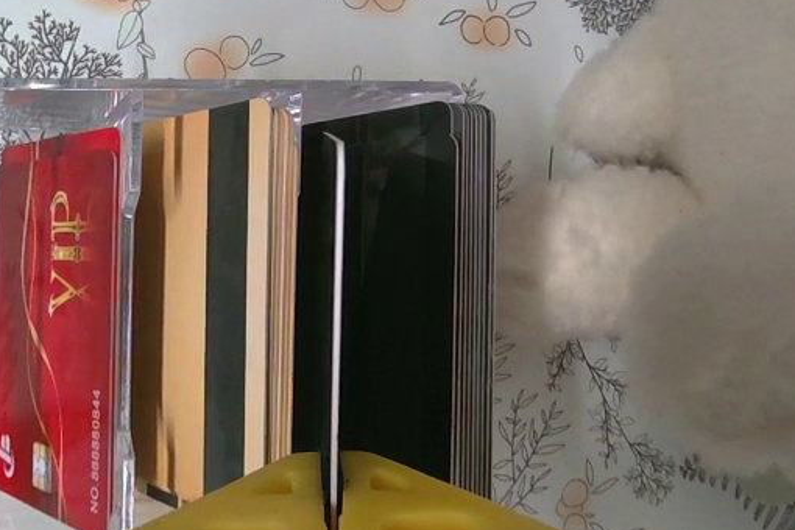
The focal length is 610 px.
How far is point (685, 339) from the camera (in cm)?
9.3
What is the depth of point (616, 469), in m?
0.198
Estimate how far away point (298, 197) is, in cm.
12.3
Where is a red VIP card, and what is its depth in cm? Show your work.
Position in the image: (53, 381)
Edge pixels: (49, 514), (59, 138)
Apparent span = √((59 − 49)² + (514 − 138)²) = 376 px
True span ≈ 8.9 cm
Depth = focal length × true span ÷ apparent span = 610 × 8.9 ÷ 376 = 14.4 cm
